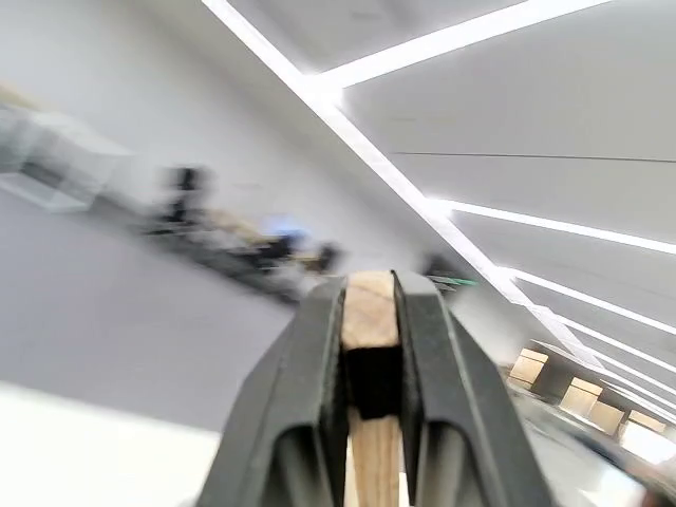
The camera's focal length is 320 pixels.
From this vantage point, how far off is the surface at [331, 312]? I'd estimate 72 millimeters.
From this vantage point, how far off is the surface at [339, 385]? I'd estimate 65 millimeters.
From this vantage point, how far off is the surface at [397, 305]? I'd estimate 76 millimeters.
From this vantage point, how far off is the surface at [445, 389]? I'd estimate 53 millimeters.
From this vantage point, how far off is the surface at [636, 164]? I'd estimate 1977 millimeters.
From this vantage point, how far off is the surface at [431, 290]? I'd estimate 73 millimeters.
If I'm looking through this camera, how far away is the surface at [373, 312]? 76 millimeters.
